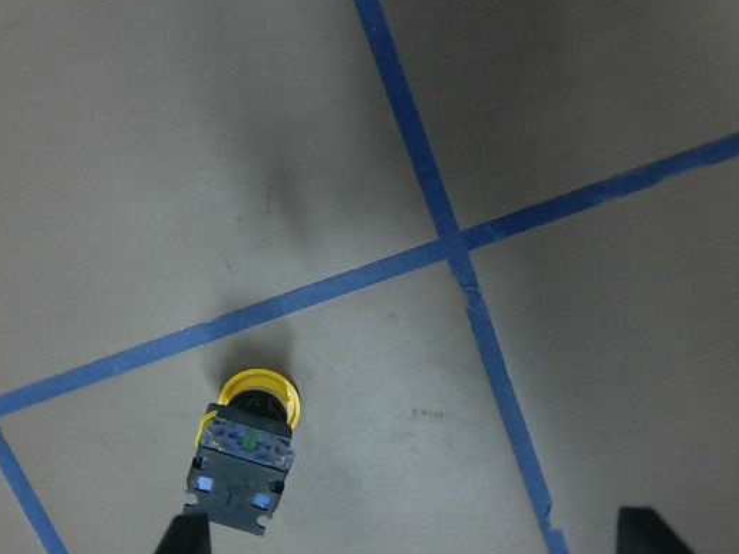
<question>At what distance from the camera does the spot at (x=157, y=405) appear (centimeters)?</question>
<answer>30.6cm</answer>
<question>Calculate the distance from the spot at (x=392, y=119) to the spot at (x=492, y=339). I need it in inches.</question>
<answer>4.3in</answer>
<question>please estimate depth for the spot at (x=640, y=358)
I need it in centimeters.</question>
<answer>31.2cm</answer>
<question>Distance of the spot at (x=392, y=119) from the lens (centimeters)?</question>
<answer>27.9cm</answer>
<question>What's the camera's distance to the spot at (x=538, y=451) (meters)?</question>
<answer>0.322m</answer>
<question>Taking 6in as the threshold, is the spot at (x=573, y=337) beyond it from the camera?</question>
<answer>Yes</answer>
